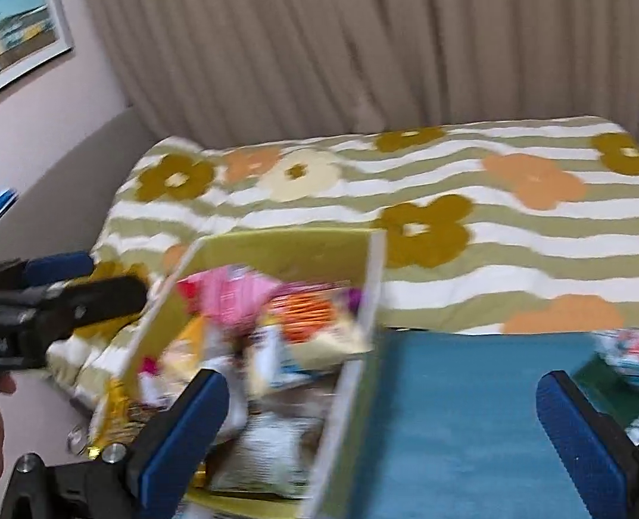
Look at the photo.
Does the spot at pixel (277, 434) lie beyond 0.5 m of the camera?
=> No
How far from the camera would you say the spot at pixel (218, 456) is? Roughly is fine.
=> I'd estimate 0.3 m.
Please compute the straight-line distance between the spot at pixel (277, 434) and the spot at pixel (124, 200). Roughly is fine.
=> 1.1 m or so.
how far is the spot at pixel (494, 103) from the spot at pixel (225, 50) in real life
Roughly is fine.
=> Roughly 1.1 m in a straight line.
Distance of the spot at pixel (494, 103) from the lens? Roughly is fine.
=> Around 1.2 m.
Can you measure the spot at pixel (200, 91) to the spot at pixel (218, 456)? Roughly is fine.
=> 1.5 m
